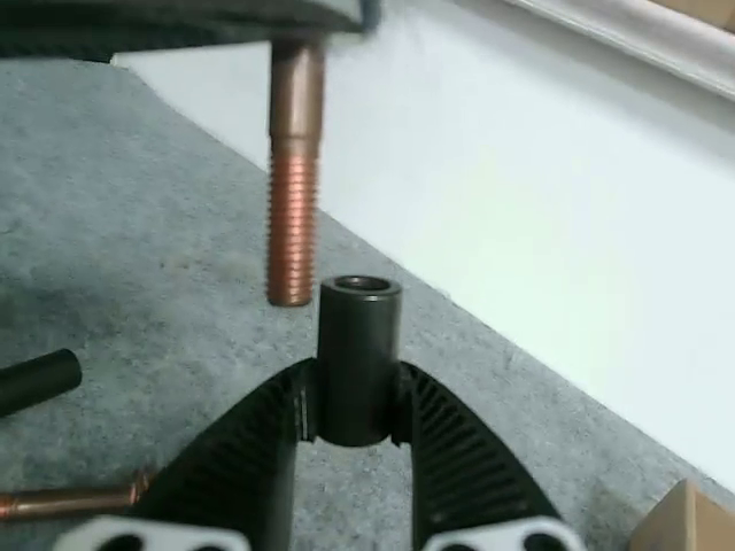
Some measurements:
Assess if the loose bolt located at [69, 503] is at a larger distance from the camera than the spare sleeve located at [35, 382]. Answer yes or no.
no
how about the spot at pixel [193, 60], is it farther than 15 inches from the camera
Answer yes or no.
yes
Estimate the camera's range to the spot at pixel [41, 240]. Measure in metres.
0.298 metres
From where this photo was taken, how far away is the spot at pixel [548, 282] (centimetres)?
42.7 centimetres
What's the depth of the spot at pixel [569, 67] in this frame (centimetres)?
39.3 centimetres
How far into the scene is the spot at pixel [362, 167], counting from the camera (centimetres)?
49.3 centimetres
